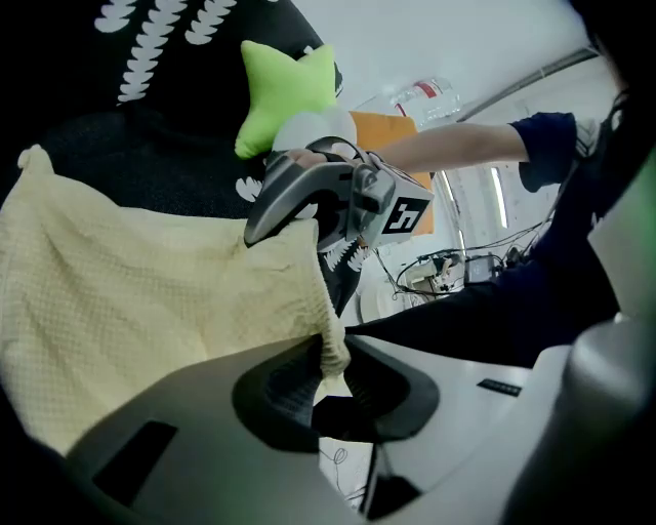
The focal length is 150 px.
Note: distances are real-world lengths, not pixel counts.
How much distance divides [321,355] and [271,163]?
15.8 centimetres

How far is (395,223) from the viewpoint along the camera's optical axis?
0.160m

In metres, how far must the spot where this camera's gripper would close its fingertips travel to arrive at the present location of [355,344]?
0.025

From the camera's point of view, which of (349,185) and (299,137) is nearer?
(349,185)

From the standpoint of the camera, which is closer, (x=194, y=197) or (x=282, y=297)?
(x=282, y=297)

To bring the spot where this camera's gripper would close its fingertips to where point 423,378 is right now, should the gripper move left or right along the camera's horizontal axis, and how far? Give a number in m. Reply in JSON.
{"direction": "right", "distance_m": 0.028}

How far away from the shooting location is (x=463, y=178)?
3.137 metres

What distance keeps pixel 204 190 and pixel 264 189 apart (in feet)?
0.425

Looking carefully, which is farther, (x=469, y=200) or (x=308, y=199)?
(x=469, y=200)

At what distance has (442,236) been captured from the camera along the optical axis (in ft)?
11.036

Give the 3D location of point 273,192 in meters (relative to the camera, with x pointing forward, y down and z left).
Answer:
(0.111, -0.054, 0.045)

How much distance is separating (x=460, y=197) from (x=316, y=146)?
5.128 m

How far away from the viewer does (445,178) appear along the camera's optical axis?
11.403 feet

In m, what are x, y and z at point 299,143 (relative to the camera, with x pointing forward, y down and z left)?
(0.230, -0.208, 0.054)

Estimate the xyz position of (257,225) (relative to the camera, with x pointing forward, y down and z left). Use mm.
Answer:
(115, -29, 58)

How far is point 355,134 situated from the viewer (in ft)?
0.994

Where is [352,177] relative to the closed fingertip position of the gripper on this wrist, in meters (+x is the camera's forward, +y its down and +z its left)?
(0.023, -0.131, -0.012)

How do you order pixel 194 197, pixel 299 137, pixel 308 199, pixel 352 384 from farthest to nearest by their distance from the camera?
pixel 299 137, pixel 194 197, pixel 308 199, pixel 352 384

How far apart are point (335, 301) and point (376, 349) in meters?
0.277

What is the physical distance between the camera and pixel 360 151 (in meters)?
0.151

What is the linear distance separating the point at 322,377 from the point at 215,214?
8.55 inches

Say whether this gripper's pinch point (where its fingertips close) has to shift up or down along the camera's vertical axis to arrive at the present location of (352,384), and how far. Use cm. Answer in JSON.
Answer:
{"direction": "down", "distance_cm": 2.8}

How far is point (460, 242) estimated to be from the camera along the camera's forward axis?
357.5 cm

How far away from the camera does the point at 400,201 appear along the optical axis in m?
0.142

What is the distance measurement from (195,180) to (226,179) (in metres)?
0.046

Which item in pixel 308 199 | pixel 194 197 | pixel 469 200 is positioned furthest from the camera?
pixel 469 200

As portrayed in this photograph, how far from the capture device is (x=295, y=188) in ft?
0.362
